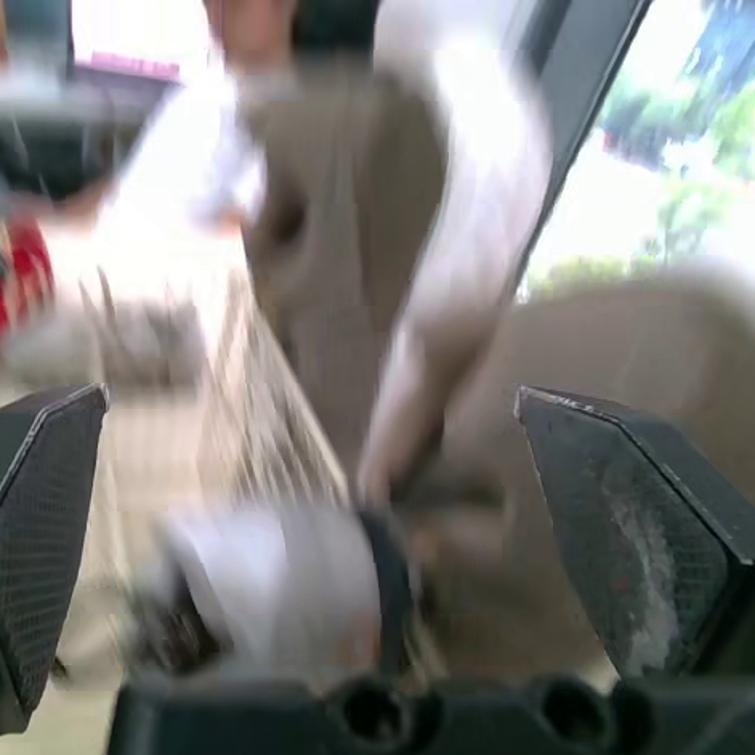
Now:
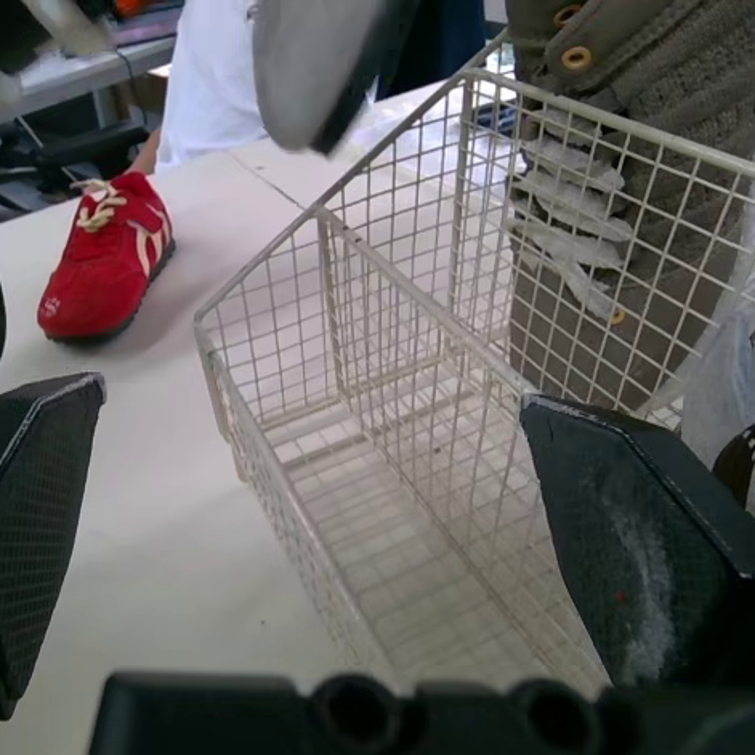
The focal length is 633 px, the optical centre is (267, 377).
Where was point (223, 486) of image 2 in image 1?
out of view
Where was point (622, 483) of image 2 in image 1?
on the gripper
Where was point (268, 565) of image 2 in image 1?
out of view
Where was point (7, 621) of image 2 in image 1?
on the gripper
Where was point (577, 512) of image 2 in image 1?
on the gripper
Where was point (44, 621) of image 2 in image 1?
on the gripper
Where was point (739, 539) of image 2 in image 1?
on the gripper
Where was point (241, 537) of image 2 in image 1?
out of view
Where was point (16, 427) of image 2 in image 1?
on the gripper
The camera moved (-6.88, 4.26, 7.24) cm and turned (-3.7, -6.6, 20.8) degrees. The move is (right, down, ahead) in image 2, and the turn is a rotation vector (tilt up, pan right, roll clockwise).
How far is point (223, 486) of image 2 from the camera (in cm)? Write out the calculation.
Same point in image 1: out of view, so can't triangulate
Depth by eye ≈ 32.0 cm
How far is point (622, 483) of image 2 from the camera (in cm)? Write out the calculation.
Same point in image 1: it moves with the camera, so can't triangulate
Depth by eye ≈ 7.4 cm
